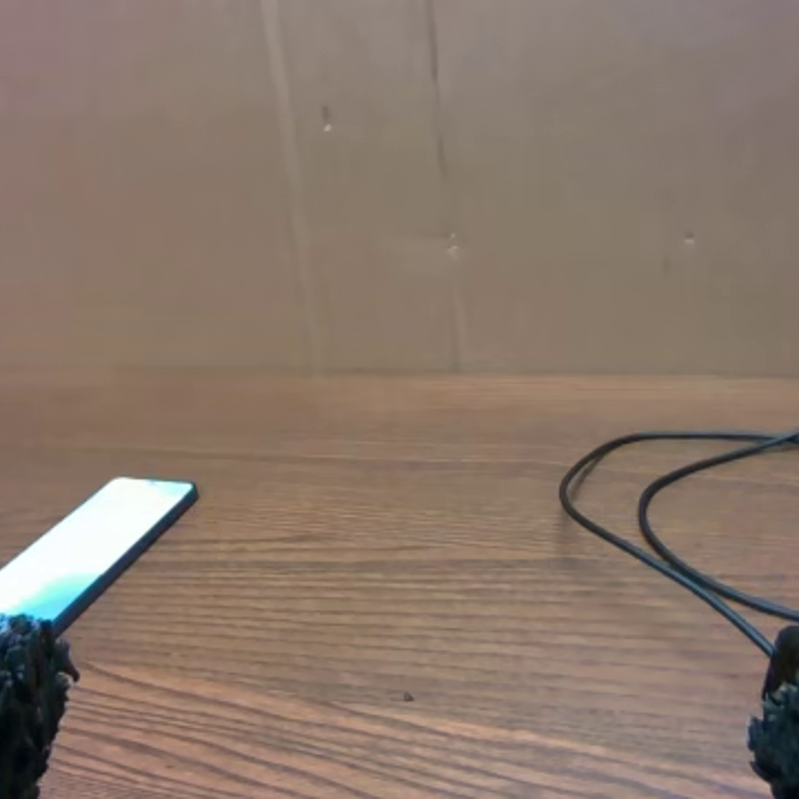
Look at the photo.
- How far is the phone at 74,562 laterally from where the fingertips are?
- left 21.3 centimeters
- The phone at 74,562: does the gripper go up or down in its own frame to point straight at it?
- down
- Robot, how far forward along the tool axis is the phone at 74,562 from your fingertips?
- 28.2 centimeters
